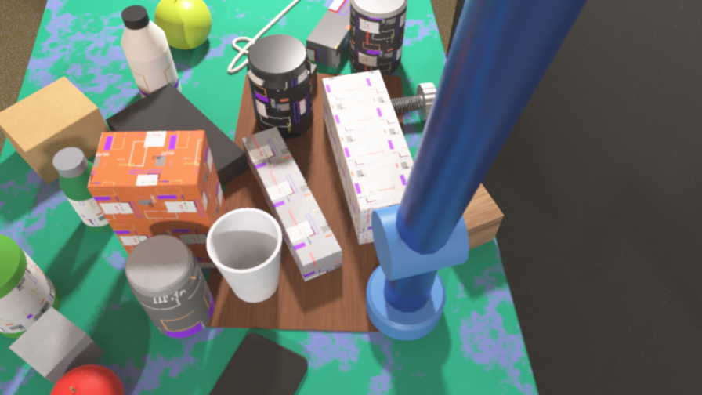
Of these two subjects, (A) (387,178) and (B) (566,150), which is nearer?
(A) (387,178)

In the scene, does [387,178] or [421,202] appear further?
[387,178]

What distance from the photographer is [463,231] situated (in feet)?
1.602

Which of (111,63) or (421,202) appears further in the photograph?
(111,63)

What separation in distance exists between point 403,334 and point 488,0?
416 millimetres

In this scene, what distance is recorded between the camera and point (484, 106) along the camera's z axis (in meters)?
0.291

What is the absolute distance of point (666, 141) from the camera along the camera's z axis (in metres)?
0.810

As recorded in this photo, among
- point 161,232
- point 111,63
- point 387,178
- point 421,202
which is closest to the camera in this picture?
point 421,202

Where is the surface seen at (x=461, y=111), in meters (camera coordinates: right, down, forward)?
(0.057, -0.044, 0.303)

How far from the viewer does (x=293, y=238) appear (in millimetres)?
636

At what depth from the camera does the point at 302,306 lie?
63.0cm

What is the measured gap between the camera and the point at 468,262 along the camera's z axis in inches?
26.22

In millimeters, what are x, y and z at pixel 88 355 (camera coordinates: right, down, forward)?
(-259, 156, 580)

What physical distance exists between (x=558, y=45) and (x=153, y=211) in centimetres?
41.7

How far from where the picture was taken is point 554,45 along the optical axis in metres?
0.253

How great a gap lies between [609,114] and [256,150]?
595mm

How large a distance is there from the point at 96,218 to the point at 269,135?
0.218 m

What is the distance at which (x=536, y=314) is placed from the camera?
4.408 ft

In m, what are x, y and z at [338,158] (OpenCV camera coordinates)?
(-0.015, -0.047, 0.711)

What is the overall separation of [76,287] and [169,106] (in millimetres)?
249

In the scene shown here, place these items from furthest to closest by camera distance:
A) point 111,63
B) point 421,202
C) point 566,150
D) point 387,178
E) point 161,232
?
point 566,150, point 111,63, point 387,178, point 161,232, point 421,202

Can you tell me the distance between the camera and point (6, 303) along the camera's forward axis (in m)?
0.553

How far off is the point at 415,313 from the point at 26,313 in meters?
0.386
